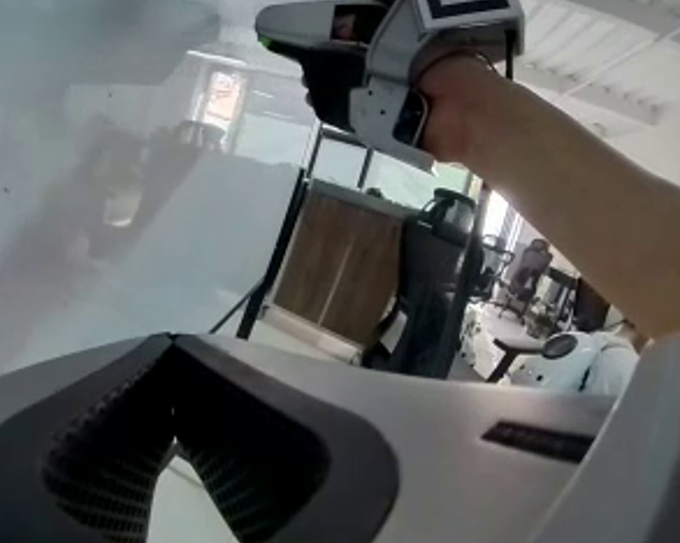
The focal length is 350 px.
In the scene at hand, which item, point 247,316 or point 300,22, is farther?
point 247,316

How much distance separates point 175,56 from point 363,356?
1.628 meters

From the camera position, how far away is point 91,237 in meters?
0.187

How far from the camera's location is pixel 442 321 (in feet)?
4.800

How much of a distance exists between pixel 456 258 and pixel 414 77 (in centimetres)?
126.3

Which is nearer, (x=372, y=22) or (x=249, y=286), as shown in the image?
(x=372, y=22)

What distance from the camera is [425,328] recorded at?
1512 millimetres

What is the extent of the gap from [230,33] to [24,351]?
317mm

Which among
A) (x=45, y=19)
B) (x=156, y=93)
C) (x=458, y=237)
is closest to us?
(x=45, y=19)

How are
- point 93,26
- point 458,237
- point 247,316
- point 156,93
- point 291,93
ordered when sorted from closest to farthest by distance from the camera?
point 93,26 < point 156,93 < point 291,93 < point 247,316 < point 458,237

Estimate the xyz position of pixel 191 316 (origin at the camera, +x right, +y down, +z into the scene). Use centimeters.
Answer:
(-19.9, 7.2, 48.0)

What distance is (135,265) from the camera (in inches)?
10.34

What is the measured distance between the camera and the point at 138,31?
0.146m

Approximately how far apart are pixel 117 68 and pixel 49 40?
0.054m

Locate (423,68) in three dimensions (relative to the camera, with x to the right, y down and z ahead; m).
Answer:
(0.061, -0.121, 0.212)

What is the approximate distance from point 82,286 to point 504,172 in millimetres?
287

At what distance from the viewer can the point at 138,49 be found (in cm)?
15.4

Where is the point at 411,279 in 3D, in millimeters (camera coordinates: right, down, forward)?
(301, 37, 1629)

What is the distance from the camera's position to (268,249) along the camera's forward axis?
2.959 feet

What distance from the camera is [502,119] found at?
21.7 cm

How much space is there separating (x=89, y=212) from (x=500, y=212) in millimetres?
5354

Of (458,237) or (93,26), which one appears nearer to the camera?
(93,26)

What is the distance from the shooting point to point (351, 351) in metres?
2.568
